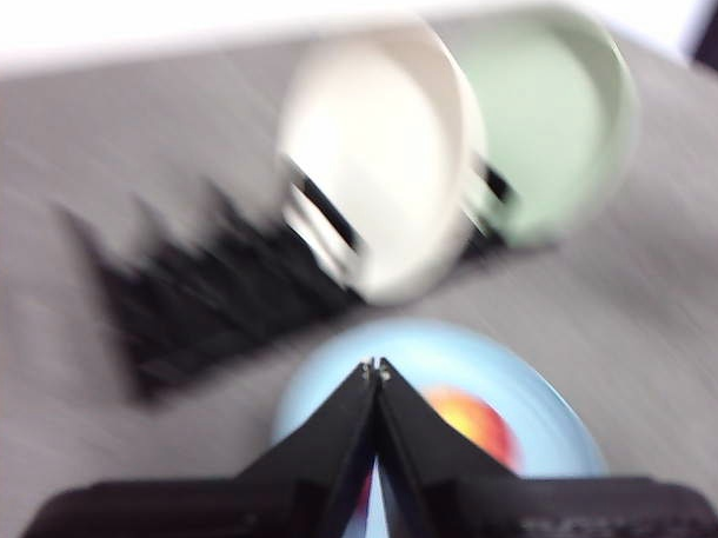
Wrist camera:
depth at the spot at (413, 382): 394 mm
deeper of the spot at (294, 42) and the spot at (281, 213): the spot at (294, 42)
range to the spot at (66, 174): 554 mm
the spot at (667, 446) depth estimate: 380 mm
